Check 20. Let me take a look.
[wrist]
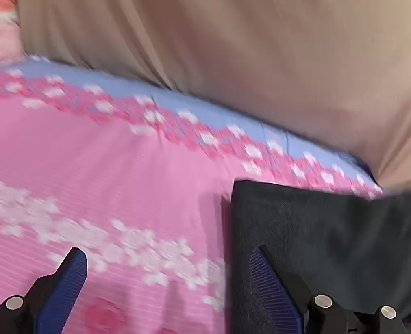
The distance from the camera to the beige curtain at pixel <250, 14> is 14.7 inches.
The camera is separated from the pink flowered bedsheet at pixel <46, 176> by 9.6 inches.
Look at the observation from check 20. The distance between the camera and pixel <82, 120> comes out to 13.7 inches.
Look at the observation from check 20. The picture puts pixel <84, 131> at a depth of 13.0 inches.
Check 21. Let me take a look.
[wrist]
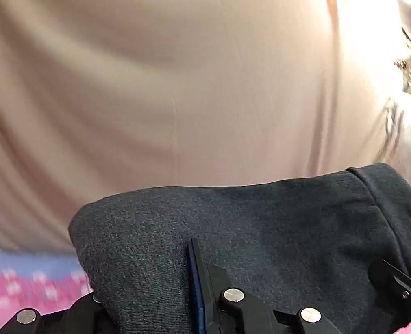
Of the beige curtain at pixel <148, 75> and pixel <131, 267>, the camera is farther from the beige curtain at pixel <148, 75>.
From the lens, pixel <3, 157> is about 17.1 inches away.
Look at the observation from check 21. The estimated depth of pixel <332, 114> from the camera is 25.2 inches.
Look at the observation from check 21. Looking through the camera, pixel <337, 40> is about 22.4 inches away.
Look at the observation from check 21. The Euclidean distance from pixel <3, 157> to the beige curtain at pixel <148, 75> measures 14.9 inches.
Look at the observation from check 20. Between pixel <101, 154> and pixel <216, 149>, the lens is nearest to pixel <101, 154>.
